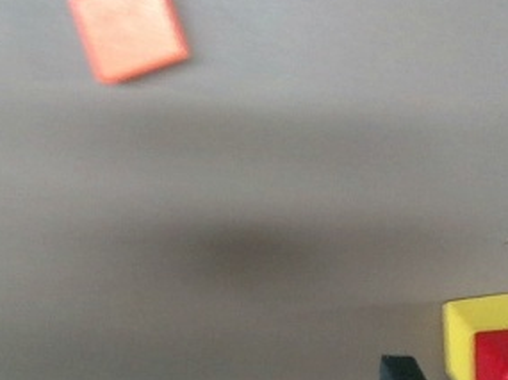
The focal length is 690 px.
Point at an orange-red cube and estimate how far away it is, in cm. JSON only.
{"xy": [127, 16], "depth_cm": 37.2}
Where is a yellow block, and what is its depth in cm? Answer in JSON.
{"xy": [467, 316], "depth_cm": 42.6}
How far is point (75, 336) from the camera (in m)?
0.442
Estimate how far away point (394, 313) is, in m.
0.446
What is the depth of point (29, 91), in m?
0.422
